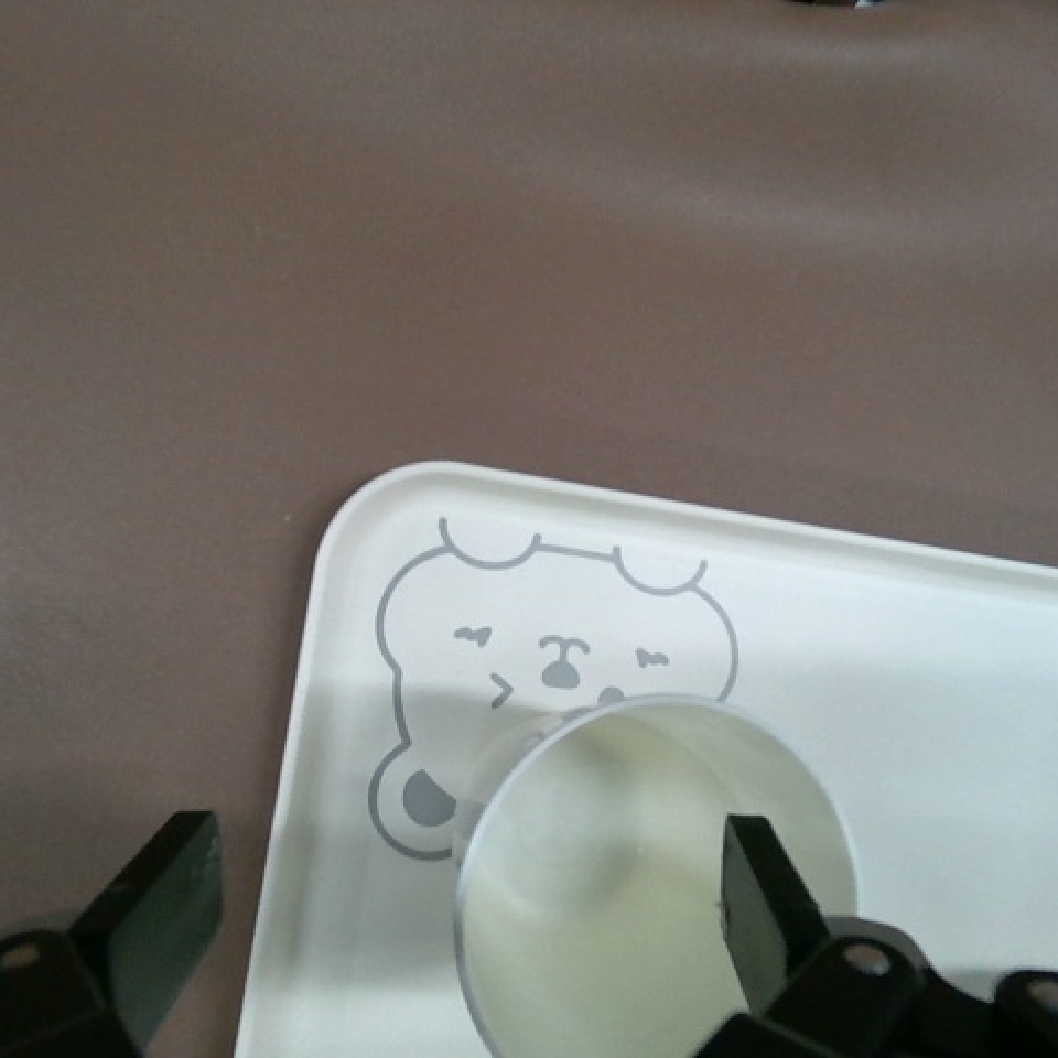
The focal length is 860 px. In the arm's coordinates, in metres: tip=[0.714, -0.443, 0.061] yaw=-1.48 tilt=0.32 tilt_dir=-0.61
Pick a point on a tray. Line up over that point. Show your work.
Tray: at (1010, 721)
Where the gripper would land: (471, 861)
Gap right in the picture ≈ 0.177 m
Gap up in the picture ≈ 0.017 m
Picture right, in the arm's axes = (cos(yaw), sin(yaw)) = (cos(-1.48), sin(-1.48)) = (0.091, -0.996)
Picture up, in the arm's axes = (-sin(yaw), cos(yaw)) = (0.996, 0.091)
Move = gap right · picture right + gap up · picture up = 0.177 · (0.091, -0.996) + 0.017 · (0.996, 0.091) = (0.033, -0.175) m
New position = tip + move = (0.714, -0.443) + (0.033, -0.175) = (0.747, -0.618) m
Length of the move = √(0.033² + (-0.175)²) = 0.178 m
Lined up to begin with (within 0.02 m)? 0.178 ≥ 0.02, so no
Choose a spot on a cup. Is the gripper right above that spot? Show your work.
Cup: at (589, 816)
Where the gripper would land: (471, 861)
Gap right in the picture ≈ 0.040 m
Gap up in the picture ≈ -0.003 m
Picture right, in the arm's axes = (cos(yaw), sin(yaw)) = (cos(-1.48), sin(-1.48)) = (0.091, -0.996)
Picture up, in the arm's axes = (-sin(yaw), cos(yaw)) = (0.996, 0.091)
Move = gap right · picture right + gap up · picture up = 0.040 · (0.091, -0.996) + (-0.003) · (0.996, 0.091) = (0.001, -0.040) m
New position = tip + move = (0.714, -0.443) + (0.001, -0.040) = (0.715, -0.483) m
Length of the move = √(0.001² + (-0.040)²) = 0.040 m
Lined up (within 0.02 m)? 0.040 ≥ 0.02, so no
